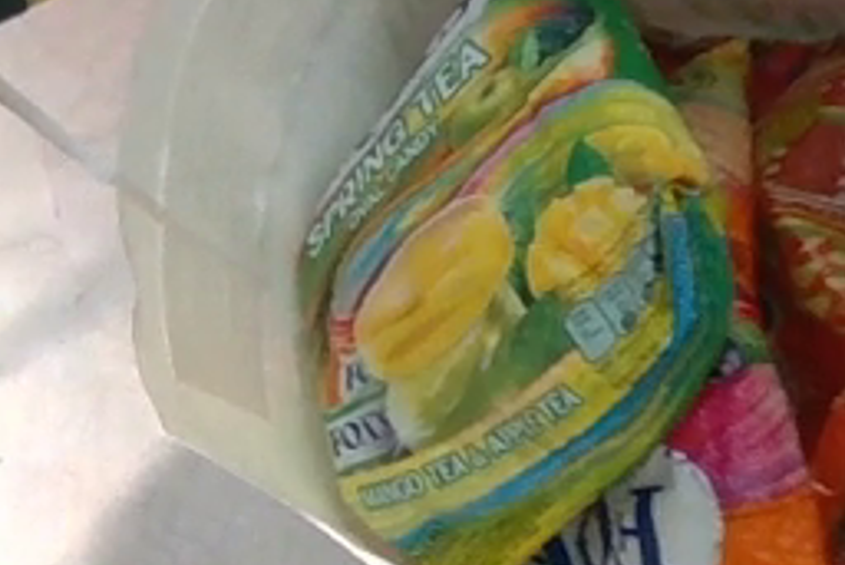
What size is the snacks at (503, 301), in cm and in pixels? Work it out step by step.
Actual size ≈ 12.3 cm
Endpoints: (349, 514), (666, 78)
Apparent size = √((666 − 349)² + (514 − 78)²) = 539 px
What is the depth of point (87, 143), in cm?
64.5
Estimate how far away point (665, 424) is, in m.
0.262
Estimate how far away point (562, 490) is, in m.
0.275
